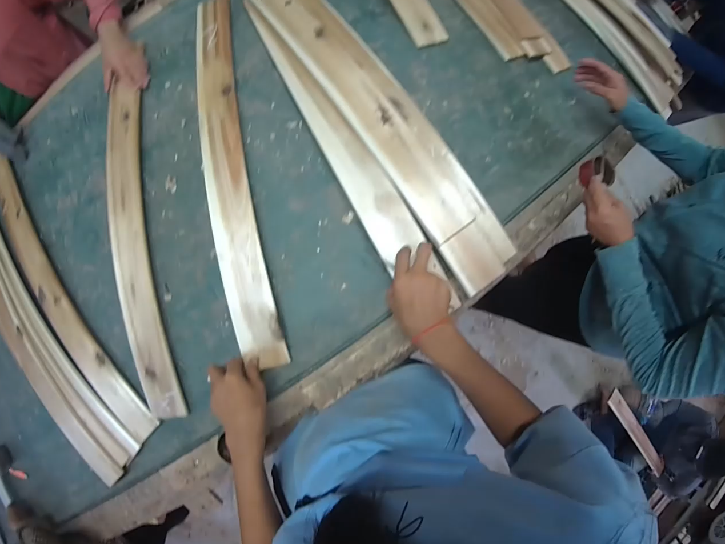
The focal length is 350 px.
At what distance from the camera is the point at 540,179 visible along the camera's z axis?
56.8cm

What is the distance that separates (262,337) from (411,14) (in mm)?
653

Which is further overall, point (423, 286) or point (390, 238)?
point (390, 238)

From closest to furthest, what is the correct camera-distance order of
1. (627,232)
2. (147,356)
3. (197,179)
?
(627,232) < (147,356) < (197,179)

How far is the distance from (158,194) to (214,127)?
15.5 centimetres

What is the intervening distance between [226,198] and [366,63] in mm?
320

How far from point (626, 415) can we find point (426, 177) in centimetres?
138.5

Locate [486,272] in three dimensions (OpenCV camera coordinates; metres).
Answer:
(0.182, 0.001, 0.500)

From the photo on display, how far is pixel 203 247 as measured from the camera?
54.0 centimetres

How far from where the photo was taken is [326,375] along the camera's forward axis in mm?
521

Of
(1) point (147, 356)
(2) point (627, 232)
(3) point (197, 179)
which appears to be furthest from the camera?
(3) point (197, 179)

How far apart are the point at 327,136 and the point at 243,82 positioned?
0.692ft

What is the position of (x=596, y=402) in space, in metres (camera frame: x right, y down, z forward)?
(1.216, 0.718, 1.478)

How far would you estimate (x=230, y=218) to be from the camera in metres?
0.512

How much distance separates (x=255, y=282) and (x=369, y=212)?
19.9 cm

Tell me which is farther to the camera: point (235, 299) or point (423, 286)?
point (235, 299)

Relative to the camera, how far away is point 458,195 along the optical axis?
499 millimetres

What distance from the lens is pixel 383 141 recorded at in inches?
19.67

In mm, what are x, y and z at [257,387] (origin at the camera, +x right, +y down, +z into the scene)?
(-140, 155, 439)

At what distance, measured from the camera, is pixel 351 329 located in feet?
1.721

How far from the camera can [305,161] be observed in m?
0.557

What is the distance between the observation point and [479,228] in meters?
0.515

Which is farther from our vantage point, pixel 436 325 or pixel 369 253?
pixel 369 253
